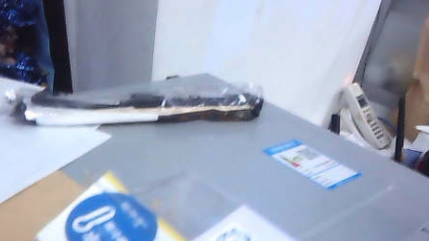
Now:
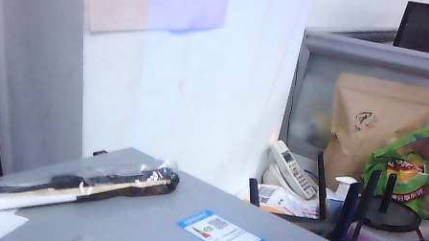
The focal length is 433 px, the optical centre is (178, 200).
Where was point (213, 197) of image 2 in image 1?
[299, 128]
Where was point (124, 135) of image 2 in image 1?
[195, 64]
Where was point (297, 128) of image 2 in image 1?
[373, 71]
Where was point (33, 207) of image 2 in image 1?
[115, 124]
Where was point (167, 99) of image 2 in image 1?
[242, 27]
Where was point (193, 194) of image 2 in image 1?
[278, 122]
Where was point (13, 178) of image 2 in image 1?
[92, 94]
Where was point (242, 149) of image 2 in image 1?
[313, 90]
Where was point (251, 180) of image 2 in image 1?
[333, 117]
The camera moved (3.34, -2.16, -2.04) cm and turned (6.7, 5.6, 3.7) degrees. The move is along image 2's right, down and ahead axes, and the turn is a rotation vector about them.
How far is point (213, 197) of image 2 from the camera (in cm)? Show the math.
Same point in image 1: (299, 128)
Lens distortion: small
Corrected for the turn = (299, 128) rotated by (-6.7, -5.6, -3.7) degrees = (250, 174)
Parallax in x = 250 - 213 = 37 px
Pixels from centre = 250 - 178 = 72 px
Depth = (focal length * move right - pixels from centre * move ahead) / parallax = (433 * 3.34 - 72 * (-2.04)) / 37 = (1446.22 - (-146.88)) / 37 = 1593.1 / 37 = 43.1 cm
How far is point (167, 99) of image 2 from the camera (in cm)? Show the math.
Same point in image 1: (242, 27)
Lens distortion: small
Corrected for the turn = (242, 27) rotated by (-6.7, -5.6, -3.7) degrees = (188, 82)
Parallax in x = 188 - 167 = 21 px
Pixels from centre = 188 - 178 = 10 px
Depth = (focal length * move right - pixels from centre * move ahead) / parallax = (433 * 3.34 - 10 * (-2.04)) / 21 = (1446.22 - (-20.4)) / 21 = 1466.62 / 21 = 69.8 cm
